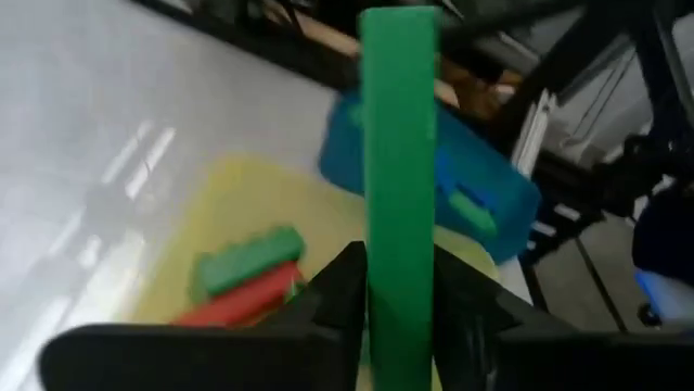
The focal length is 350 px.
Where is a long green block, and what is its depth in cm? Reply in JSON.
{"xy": [398, 28], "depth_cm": 7.1}
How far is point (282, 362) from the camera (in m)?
0.035
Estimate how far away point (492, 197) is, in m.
0.350
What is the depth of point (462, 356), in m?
0.071
